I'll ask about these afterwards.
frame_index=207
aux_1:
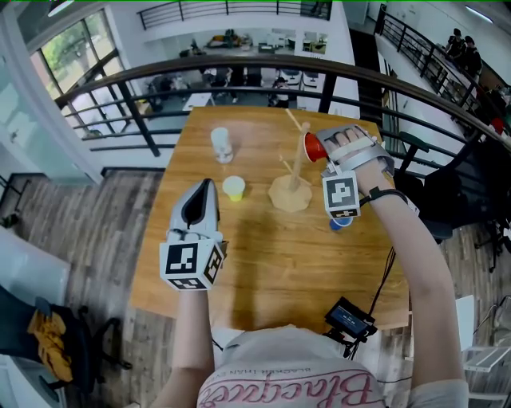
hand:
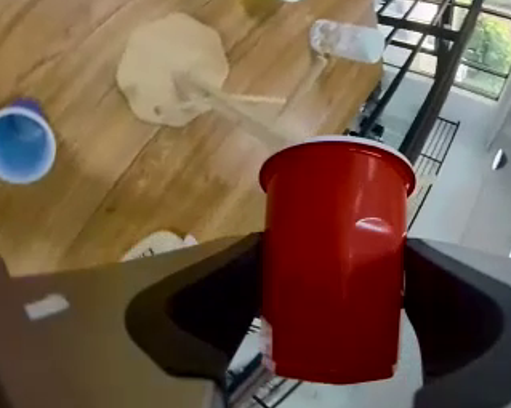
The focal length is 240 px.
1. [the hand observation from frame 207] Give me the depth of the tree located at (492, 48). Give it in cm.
~279.2 centimeters
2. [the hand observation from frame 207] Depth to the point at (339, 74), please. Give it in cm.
~52.9 centimeters
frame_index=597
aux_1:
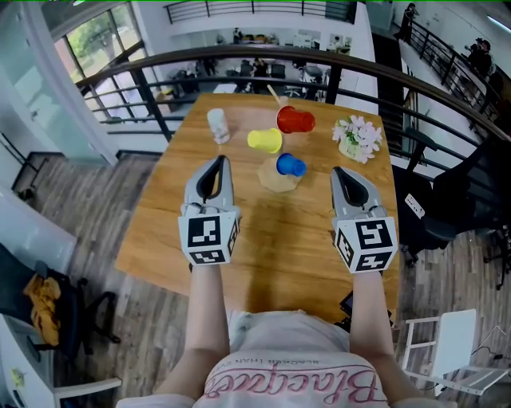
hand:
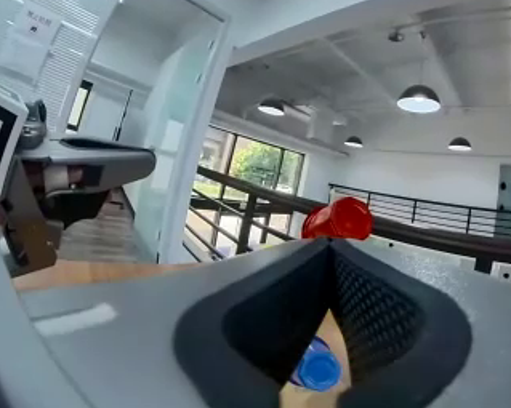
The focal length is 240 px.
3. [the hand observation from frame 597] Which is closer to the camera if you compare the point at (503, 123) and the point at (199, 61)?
the point at (199, 61)
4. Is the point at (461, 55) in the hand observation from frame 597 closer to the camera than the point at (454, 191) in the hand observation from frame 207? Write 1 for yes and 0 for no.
1
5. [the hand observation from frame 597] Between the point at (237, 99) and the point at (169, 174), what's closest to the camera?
the point at (169, 174)
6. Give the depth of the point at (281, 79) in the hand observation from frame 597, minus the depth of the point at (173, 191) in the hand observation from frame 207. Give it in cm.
472.5 centimeters
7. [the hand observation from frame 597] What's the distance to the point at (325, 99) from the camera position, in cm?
~559.9 centimeters
